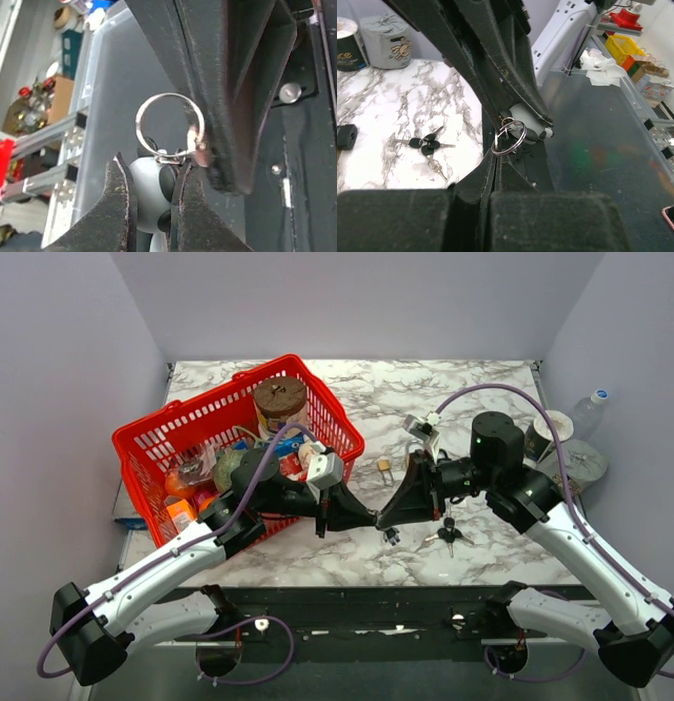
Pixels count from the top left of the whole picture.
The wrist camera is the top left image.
Check which of the surface at <79, 188> and the surface at <68, 47> is farther from the camera.
Options: the surface at <79, 188> | the surface at <68, 47>
the surface at <68, 47>
Roughly how far is the surface at <46, 88> from the surface at <79, 188> in the actual scene?
Options: 100.3 cm | 144.8 cm
144.8 cm
Camera distance of the surface at <46, 88>?
Options: 374.3 cm | 658.7 cm | 212.7 cm
212.7 cm
the depth at the surface at <267, 61>?
Options: 5.8 cm | 17.7 cm | 10.1 cm | 31.0 cm
17.7 cm
Judge whether the surface at <188, 75> lies more than 26 cm away from the camera.
Options: Yes | No
No
I'm trying to tell which is farther from the camera, the surface at <251, 14> or the surface at <120, 2>.
Options: the surface at <120, 2> | the surface at <251, 14>
the surface at <120, 2>
Let me check the distance from the surface at <251, 14> to the surface at <120, 2>.
Options: 84.8 cm | 366.8 cm | 176.4 cm | 762.7 cm
84.8 cm
